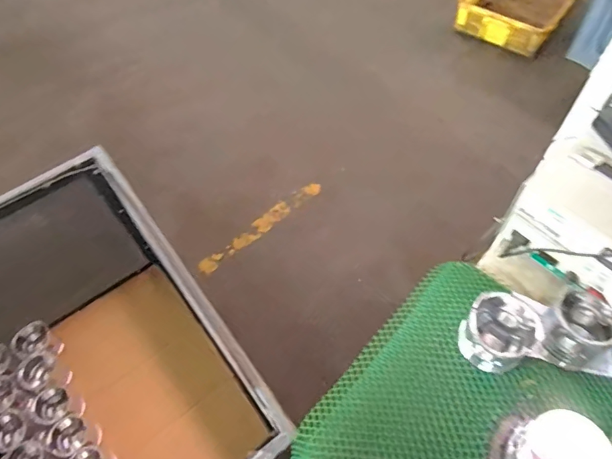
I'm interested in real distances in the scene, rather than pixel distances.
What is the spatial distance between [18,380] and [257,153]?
121.7 centimetres

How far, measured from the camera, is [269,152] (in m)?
2.05

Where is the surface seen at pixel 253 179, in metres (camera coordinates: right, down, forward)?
(-0.217, -0.210, 1.899)

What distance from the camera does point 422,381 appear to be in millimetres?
625

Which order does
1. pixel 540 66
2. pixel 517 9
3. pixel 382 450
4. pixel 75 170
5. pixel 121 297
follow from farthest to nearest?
1. pixel 517 9
2. pixel 540 66
3. pixel 121 297
4. pixel 75 170
5. pixel 382 450

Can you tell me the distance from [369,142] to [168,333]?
48.95 inches

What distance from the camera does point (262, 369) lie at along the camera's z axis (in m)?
1.41

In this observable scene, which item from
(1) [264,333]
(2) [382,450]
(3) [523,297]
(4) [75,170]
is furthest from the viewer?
(1) [264,333]

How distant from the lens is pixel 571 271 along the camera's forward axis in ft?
2.23

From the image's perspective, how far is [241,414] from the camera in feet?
3.71

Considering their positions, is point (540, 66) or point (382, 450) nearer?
point (382, 450)

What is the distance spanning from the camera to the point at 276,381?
139.6 cm

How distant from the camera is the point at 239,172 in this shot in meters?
1.92

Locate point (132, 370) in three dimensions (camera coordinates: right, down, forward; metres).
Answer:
(-0.459, 0.375, 1.222)

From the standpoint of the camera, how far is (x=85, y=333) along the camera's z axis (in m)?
1.26

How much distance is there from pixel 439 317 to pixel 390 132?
1.51m

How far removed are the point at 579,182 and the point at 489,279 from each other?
19.4cm

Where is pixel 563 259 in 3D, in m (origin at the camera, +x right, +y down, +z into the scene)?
(0.407, 0.046, 0.696)

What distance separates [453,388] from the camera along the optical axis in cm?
61.6

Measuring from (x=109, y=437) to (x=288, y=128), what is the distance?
56.75 inches

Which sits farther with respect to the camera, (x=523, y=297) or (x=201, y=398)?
(x=201, y=398)

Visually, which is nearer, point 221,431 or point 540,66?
point 221,431

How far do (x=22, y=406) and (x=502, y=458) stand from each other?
3.582 feet
